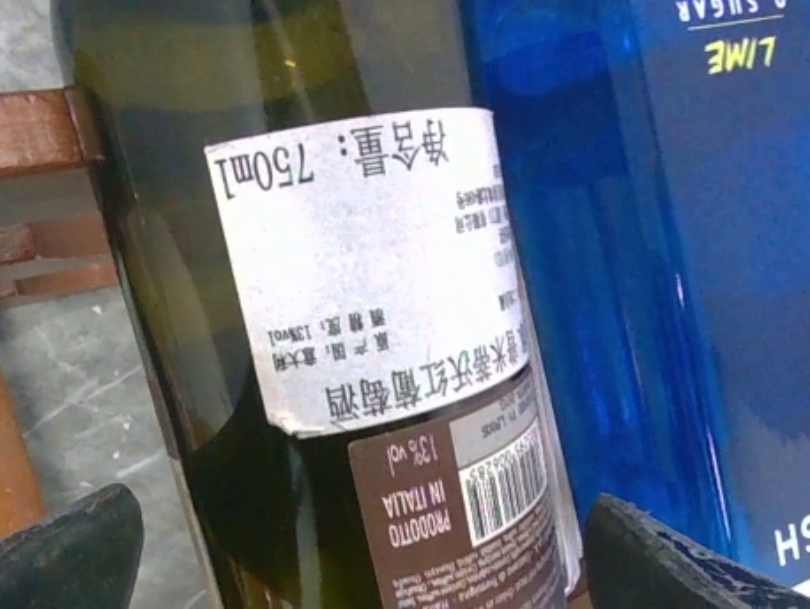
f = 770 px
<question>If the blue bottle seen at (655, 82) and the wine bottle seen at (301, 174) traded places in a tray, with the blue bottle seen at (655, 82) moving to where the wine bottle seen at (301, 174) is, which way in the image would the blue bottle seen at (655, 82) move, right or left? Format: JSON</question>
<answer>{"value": "left"}</answer>
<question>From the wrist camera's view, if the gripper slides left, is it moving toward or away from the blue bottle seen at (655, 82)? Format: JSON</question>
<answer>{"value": "away from"}</answer>
